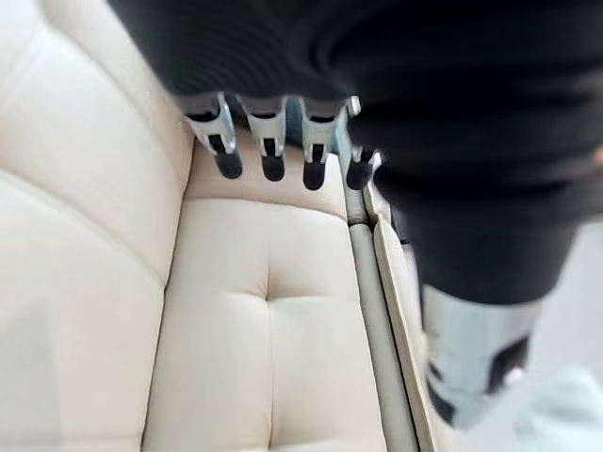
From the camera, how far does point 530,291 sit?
0.06 metres

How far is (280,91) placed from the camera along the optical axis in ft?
0.23

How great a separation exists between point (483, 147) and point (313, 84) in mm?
36

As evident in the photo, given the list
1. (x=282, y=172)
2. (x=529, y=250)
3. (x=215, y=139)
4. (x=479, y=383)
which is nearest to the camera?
(x=529, y=250)

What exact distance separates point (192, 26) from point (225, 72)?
0.01 metres

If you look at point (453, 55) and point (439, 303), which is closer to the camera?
point (453, 55)

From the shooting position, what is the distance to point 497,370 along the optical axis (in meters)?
0.08

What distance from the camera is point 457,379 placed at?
92 millimetres

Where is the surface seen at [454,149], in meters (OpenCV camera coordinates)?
(0.027, -0.016, 0.053)

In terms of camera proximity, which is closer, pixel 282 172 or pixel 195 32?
pixel 195 32

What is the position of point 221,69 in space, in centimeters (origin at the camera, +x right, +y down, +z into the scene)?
(-2.0, -3.8, 6.5)

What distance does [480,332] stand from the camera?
0.238 feet

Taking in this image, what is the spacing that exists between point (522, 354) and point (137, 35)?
12.5 centimetres

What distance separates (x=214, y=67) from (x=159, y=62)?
1.4 centimetres

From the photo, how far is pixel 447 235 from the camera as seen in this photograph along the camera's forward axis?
0.206ft

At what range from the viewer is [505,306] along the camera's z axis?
0.06 meters

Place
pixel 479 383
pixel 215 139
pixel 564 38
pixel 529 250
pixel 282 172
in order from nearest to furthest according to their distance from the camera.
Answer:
pixel 564 38, pixel 529 250, pixel 479 383, pixel 215 139, pixel 282 172

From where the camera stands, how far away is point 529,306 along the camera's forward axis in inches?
2.48

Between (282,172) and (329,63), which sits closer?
(329,63)

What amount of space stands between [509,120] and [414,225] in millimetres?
27

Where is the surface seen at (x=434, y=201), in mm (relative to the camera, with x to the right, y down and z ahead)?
(27, -7, 60)

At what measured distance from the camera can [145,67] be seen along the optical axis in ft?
1.48
